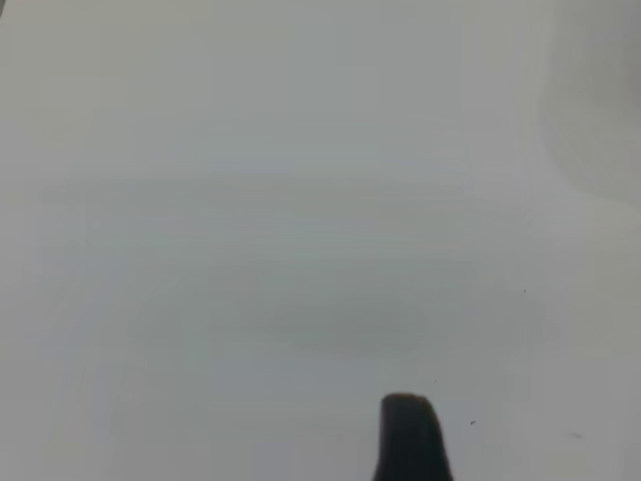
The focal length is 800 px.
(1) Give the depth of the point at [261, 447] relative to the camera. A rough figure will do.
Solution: 47 centimetres
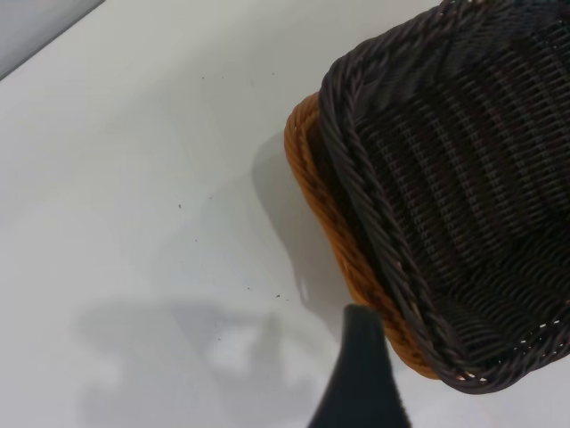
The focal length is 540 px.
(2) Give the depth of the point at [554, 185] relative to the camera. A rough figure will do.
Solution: 41 centimetres
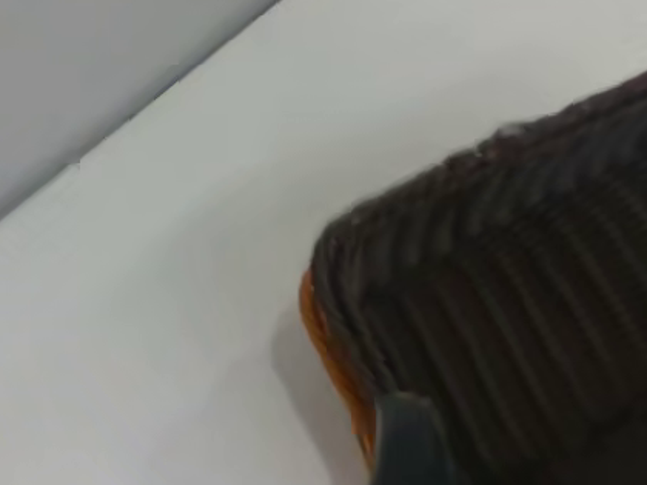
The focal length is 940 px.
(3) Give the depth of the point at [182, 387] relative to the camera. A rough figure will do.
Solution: 58 centimetres
